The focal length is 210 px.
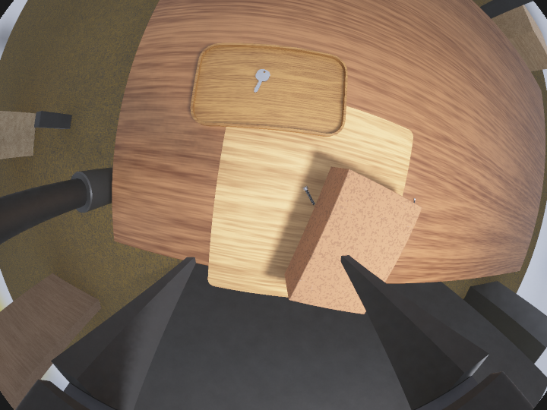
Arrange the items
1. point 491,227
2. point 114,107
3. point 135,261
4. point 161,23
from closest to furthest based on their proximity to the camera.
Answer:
point 161,23 < point 491,227 < point 114,107 < point 135,261

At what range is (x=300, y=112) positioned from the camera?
304mm

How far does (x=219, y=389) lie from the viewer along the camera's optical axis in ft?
1.197

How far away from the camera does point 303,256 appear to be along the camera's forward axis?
0.306 meters

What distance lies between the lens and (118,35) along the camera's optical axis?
700 millimetres

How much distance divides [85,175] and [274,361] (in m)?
0.687

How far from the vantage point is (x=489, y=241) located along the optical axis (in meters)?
0.393

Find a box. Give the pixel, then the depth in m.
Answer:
[352,231], 0.270 m

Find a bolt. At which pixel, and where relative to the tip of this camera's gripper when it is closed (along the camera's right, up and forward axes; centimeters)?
[308, 194], offset (6.1, 5.7, 18.7)

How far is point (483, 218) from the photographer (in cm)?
37.1

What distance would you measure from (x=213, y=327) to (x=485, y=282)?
2.608 meters

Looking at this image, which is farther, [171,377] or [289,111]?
[171,377]

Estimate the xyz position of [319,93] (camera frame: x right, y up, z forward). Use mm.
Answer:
(75, 184, 297)

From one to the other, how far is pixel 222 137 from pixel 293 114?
119 millimetres

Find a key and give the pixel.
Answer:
[261,77]

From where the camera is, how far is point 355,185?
256mm

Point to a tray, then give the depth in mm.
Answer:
(279, 100), 299 mm

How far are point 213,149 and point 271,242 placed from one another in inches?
7.31

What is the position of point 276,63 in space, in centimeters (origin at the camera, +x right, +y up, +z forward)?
(0.6, 23.3, 28.4)

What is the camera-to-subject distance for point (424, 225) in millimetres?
362

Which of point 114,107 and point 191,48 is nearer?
point 191,48
